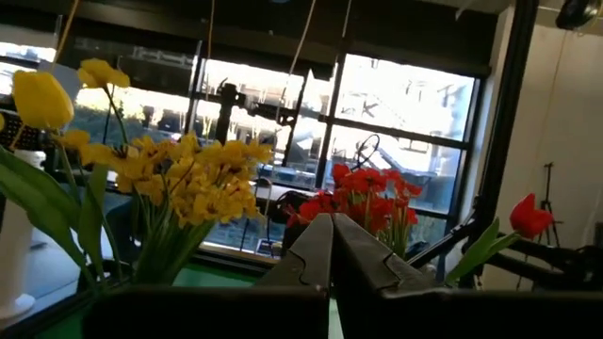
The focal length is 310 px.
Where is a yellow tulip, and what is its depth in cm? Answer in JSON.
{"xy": [42, 102], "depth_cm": 24.5}
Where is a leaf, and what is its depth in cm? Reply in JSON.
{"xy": [90, 213], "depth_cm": 25.4}
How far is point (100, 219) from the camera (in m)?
0.259
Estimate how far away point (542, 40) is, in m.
2.578
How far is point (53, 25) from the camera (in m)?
3.129
